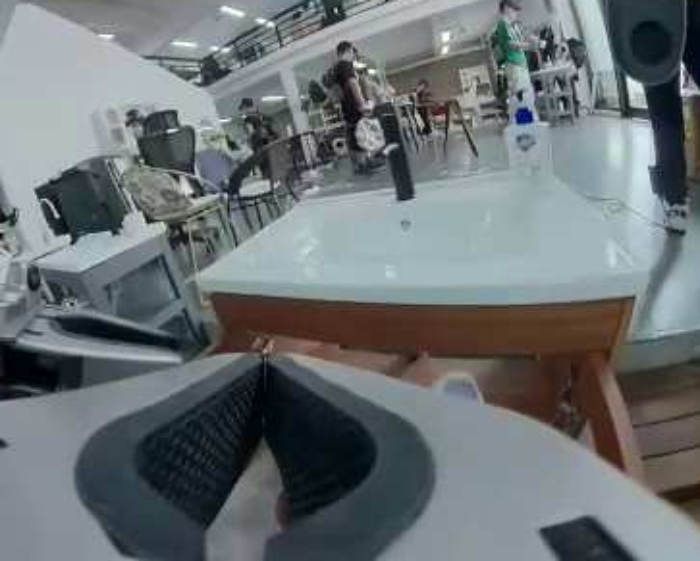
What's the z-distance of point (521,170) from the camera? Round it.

18 inches

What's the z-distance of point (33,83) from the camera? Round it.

57 inches

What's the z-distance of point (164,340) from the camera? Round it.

7 inches

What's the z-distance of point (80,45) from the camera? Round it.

77 inches

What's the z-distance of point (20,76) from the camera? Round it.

49 inches

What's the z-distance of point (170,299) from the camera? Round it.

45 inches

